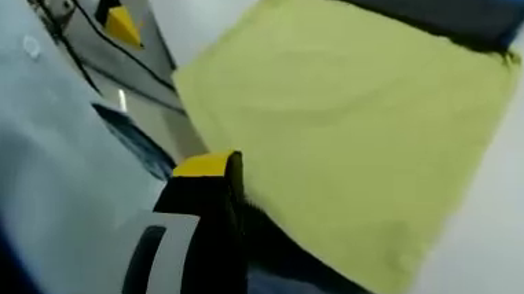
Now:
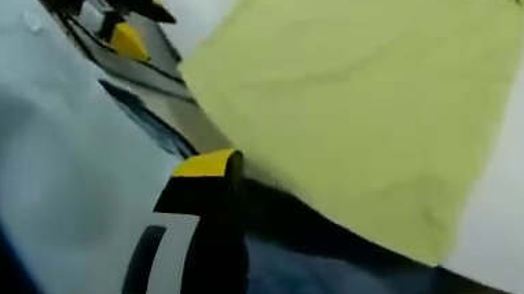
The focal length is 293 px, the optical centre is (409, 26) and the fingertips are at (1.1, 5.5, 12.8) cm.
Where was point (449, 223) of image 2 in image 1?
[411, 268]
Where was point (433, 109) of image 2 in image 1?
[410, 161]
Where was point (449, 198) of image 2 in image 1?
[414, 247]
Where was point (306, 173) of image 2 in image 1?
[285, 202]
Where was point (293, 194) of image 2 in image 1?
[271, 218]
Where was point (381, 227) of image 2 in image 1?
[348, 261]
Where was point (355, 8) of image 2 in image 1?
[349, 49]
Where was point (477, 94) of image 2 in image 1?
[453, 152]
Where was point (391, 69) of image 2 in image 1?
[375, 116]
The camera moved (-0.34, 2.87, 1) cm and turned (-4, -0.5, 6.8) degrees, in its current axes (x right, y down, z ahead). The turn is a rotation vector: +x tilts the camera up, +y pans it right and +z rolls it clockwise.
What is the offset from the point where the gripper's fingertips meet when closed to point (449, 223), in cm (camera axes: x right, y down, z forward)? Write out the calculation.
Match in image 1: (411, 268)
Lens distortion: too large to triangulate
Depth by eye ≈ 14.4 cm
Right of the camera ≈ 2.4 cm
Down from the camera ≈ 11.7 cm
From the fingertips = (right, down, depth) − fingertips = (2.4, 11.7, 14.4) − (1.1, 5.5, 12.8) = (1.3, 6.2, 1.6) cm
If I closed now, would that point be between the fingertips? no
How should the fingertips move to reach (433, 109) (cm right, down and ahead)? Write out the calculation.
Match in image 1: (410, 161)
Lens distortion: too large to triangulate
Depth by eye ≈ 20.5 cm
Right of the camera ≈ 1.7 cm
Down from the camera ≈ 6.0 cm
From the fingertips = (right, down, depth) − fingertips = (1.7, 6.0, 20.5) − (1.1, 5.5, 12.8) = (0.6, 0.5, 7.7) cm
If I closed now, would that point be between the fingertips? no
